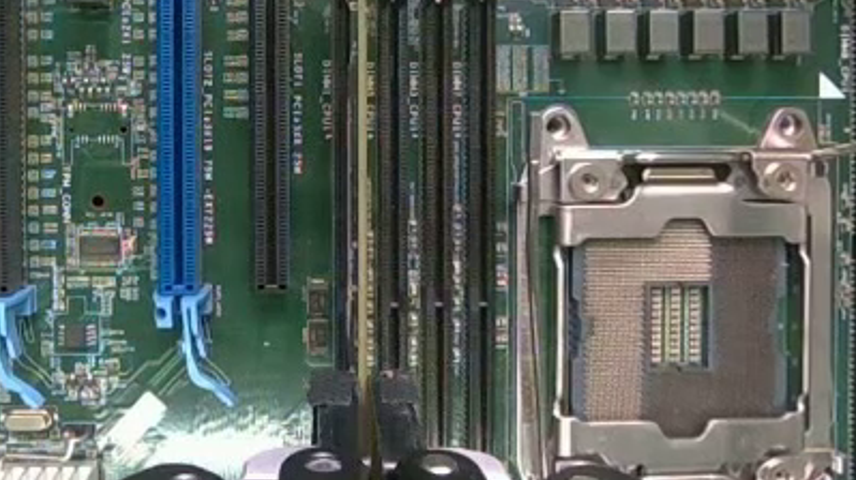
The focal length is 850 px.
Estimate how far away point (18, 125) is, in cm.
19.4
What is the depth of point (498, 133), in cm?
19.7
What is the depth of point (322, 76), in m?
0.196
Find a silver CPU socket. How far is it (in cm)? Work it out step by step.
Pixel: (685, 320)
Opposite edges: (527, 323), (830, 317)
Apparent size = √((830 - 527)² + (323 - 317)²) = 303 px
True size ≈ 7.3 cm
Distance = focal length · true size / apparent size = 850 · 7.3 / 303 = 20.5 cm
